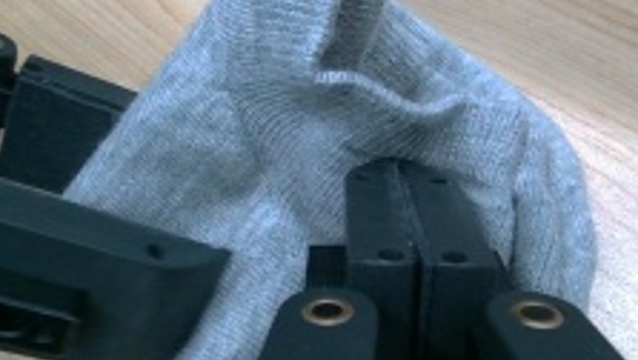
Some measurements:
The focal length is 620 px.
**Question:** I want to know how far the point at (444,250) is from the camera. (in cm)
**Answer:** Approximately 7.3 cm.

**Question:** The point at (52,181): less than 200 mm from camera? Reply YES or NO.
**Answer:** YES.

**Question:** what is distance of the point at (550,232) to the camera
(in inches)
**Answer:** That's 3.7 in.

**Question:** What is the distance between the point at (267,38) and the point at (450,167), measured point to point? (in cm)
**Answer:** 3.3 cm

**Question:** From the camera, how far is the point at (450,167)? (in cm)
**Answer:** 9.4 cm.

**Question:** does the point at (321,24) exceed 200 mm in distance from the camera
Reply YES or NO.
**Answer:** NO.

